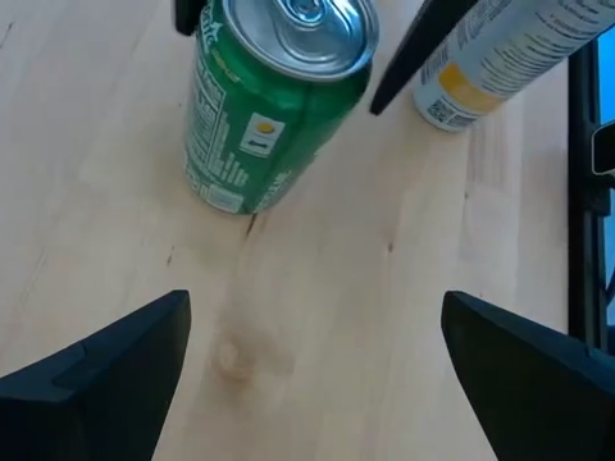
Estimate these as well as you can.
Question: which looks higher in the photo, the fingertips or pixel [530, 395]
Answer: the fingertips

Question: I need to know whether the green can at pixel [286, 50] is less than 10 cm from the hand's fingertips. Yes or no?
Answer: yes

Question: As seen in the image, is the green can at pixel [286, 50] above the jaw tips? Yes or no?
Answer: yes

